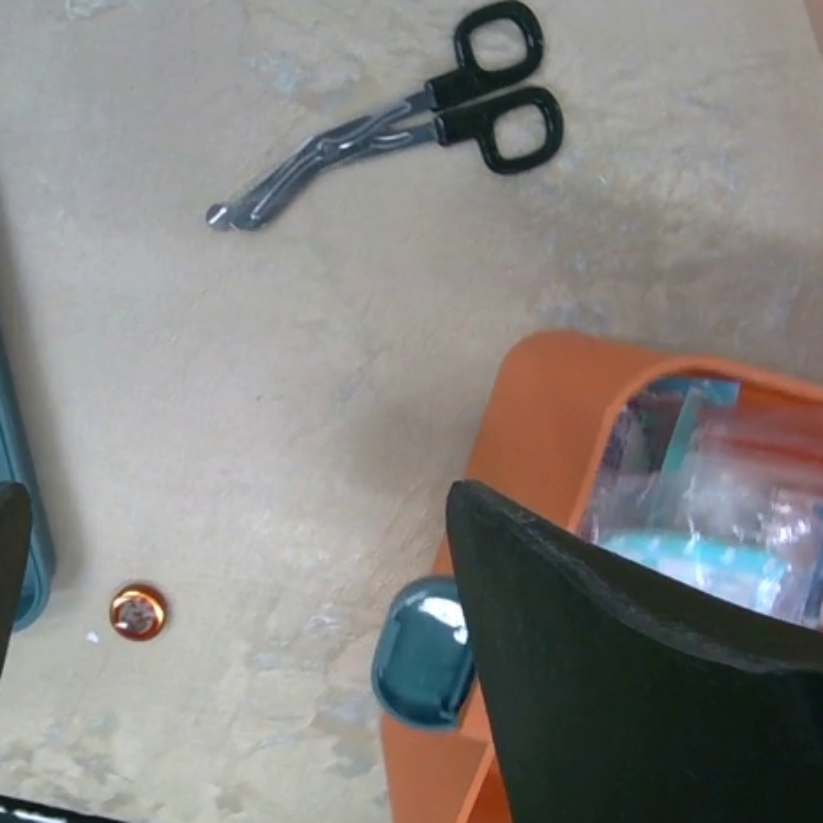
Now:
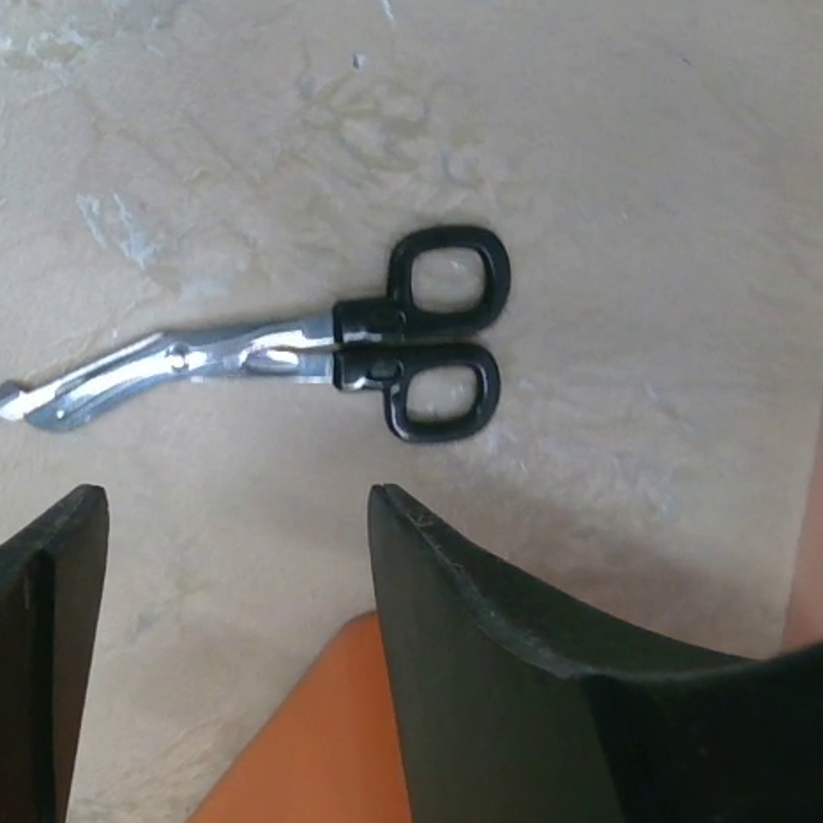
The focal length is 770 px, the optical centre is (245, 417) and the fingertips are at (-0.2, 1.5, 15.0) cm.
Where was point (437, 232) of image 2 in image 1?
[478, 13]
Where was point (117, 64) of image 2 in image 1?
out of view
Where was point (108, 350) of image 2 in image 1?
[277, 163]
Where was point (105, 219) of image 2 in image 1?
[260, 70]
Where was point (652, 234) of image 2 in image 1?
out of view
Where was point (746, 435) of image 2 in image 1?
[773, 107]
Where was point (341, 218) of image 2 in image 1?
[413, 25]
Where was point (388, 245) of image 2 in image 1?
[450, 35]
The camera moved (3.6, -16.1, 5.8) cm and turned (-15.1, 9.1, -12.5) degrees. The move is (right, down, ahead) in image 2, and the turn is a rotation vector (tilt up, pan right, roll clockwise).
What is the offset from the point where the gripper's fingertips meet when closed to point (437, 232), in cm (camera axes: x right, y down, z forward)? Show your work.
Match in image 1: (478, 13)
Lens distortion: small
Corrected for the turn = (478, 13) rotated by (15.1, -9.1, 12.5) degrees = (496, -203)
Parallax in y = -203 - 232 = -435 px
Pixels from centre = -203 - 417 = -620 px
Depth = (focal length × move down - pixels from centre × move ahead) / parallax = (770 × (-16.1) - (-620) × 5.8) / (-435) = (-12397 - (-3596)) / (-435) = -8801 / (-435) = 20.2 cm
Right of the camera = (x - centre x) × depth / focal length = (437 - 245) × 20.2 / 770 = 5.0 cm
Down from the camera = (y - centre y) × depth / focal length = (232 - 417) × 20.2 / 770 = -4.9 cm
Offset = (right, down, depth) - fingertips = (5.0, -4.9, 20.2) - (-0.2, 1.5, 15.0) = (5.2, -6.4, 5.2) cm
Is that point where the fingertips would close? no
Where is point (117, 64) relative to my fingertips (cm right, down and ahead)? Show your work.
Match in image 1: out of view, so can't triangulate
Estimated depth ≈ 18.3 cm
Right of the camera = (x - centre x) × depth / focal length = (117 - 245) × 18.3 / 770 = -3.0 cm
Down from the camera = (y - centre y) × depth / focal length = (64 - 417) × 18.3 / 770 = -8.4 cm
Offset = (right, down, depth) - fingertips = (-3.0, -8.4, 18.3) - (-0.2, 1.5, 15.0) = (-2.8, -9.9, 3.3) cm
Is that point where the fingertips would close? no
